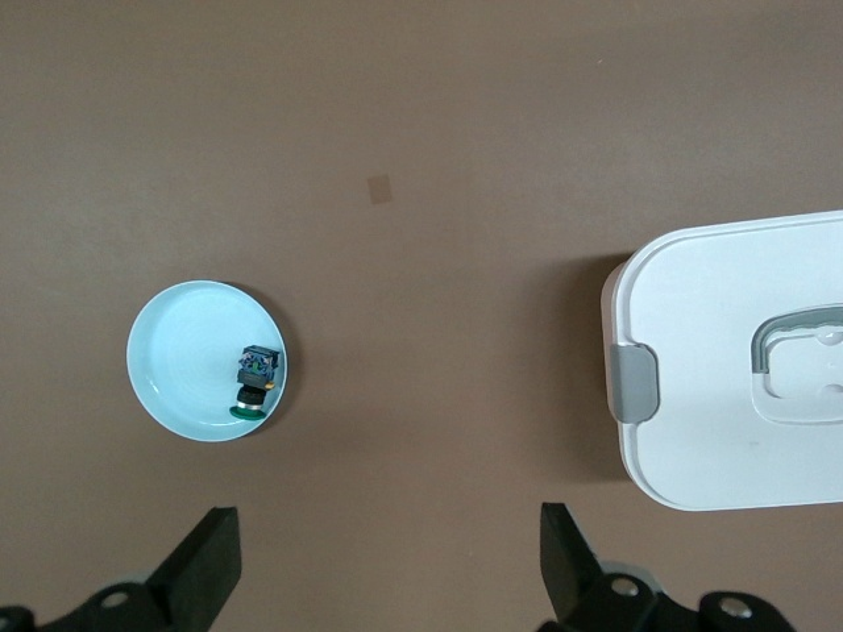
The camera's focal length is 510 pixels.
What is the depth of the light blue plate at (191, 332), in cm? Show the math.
Actual span: about 18.4 cm
Opposite edges: (152, 415), (261, 306)
Span in the image = sqrt((261 - 152)^2 + (415 - 306)^2) = 154 px
Distance from the camera = focal length * actual span / span in the image = 510 * 18.4 / 154 = 60.9 cm
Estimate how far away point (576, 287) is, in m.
0.56
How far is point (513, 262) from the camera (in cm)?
56.0
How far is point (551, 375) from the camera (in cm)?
57.2
